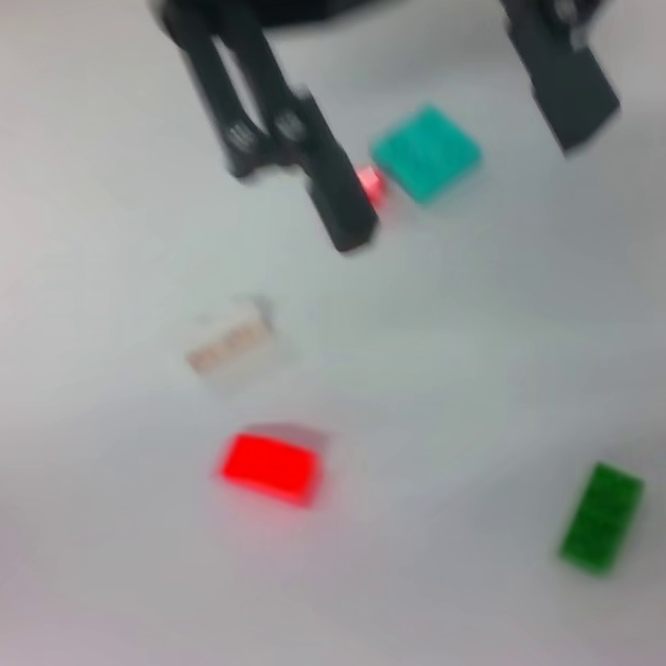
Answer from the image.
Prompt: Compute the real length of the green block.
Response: 3.5 centimeters

